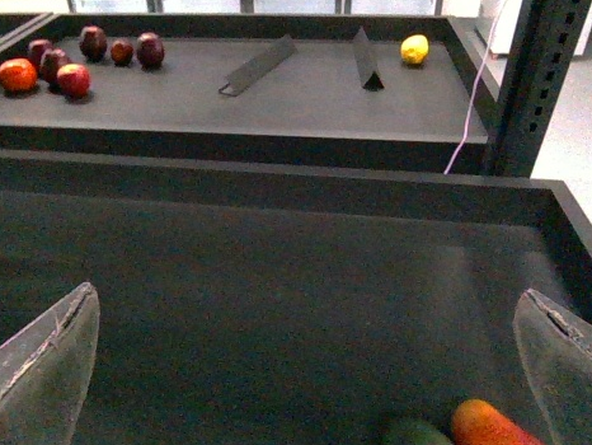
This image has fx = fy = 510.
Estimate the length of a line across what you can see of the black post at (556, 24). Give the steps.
Real size ≈ 7.5 cm
Endpoints: (521, 12), (579, 33)
Size in the image = sqrt((579 - 521)^2 + (33 - 12)^2) = 62 px
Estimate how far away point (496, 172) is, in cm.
79.1
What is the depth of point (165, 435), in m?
0.495
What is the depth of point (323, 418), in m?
0.505
